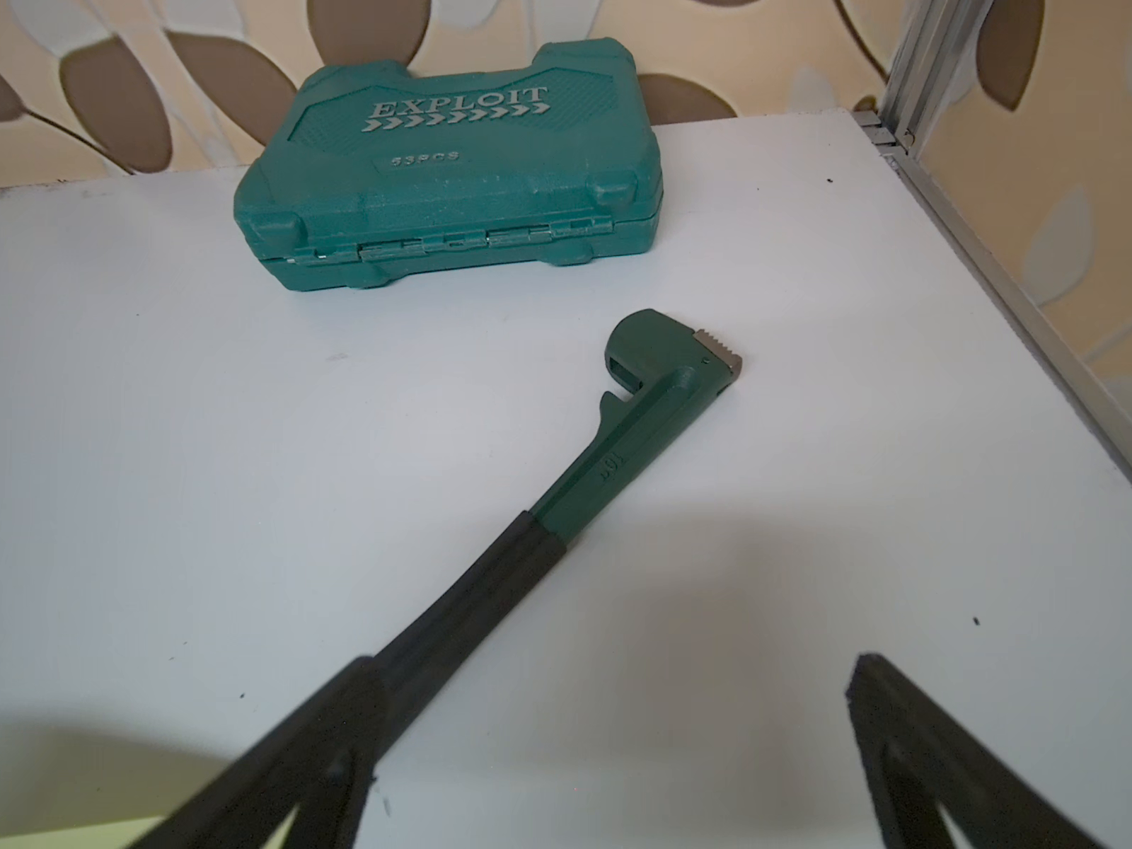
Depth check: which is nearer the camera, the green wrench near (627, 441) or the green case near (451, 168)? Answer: the green wrench
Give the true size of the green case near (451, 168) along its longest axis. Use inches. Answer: 9.8 in
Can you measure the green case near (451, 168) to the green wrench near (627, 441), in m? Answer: 0.182 m
